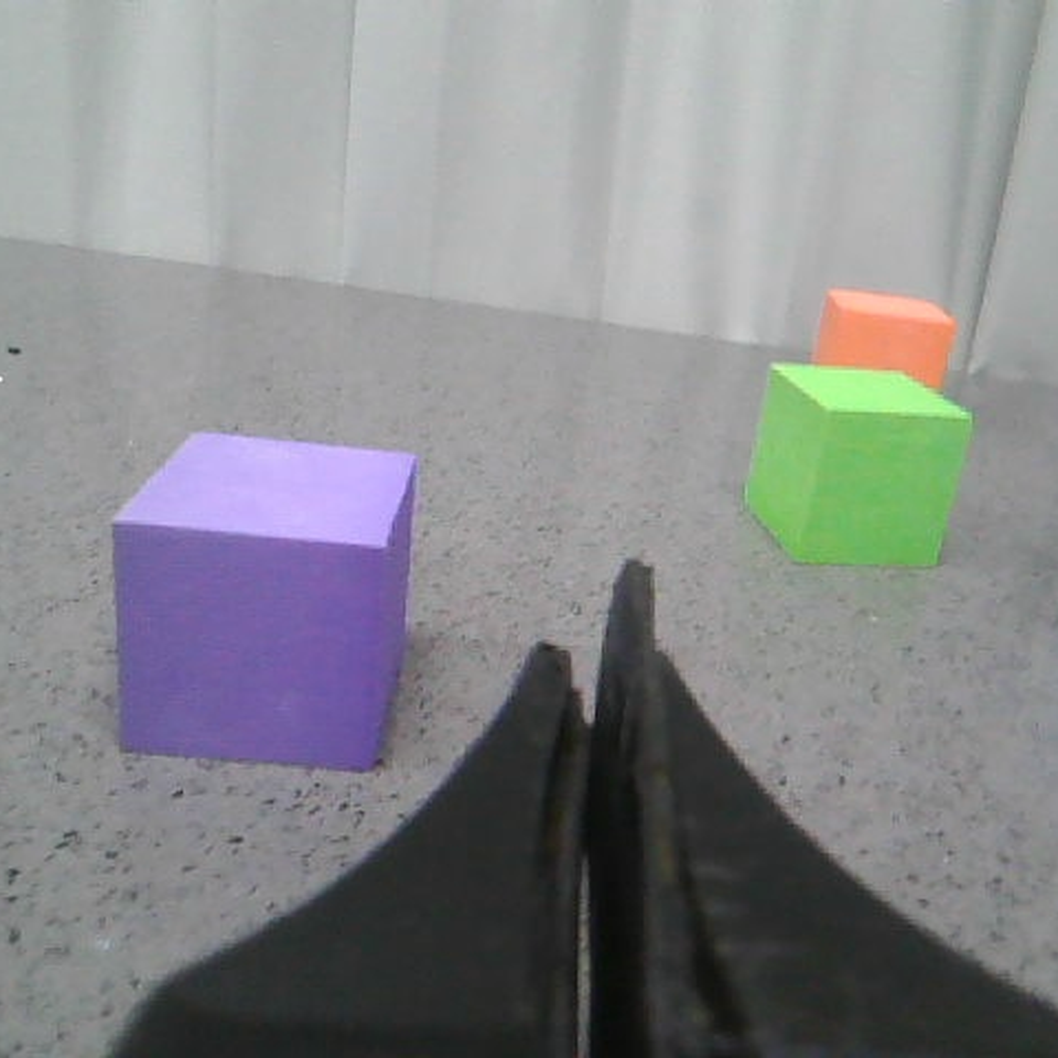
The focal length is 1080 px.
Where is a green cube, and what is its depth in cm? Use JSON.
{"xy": [860, 450], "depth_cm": 40.0}
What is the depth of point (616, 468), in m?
0.484
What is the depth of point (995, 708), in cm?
33.1
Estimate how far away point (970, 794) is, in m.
0.287
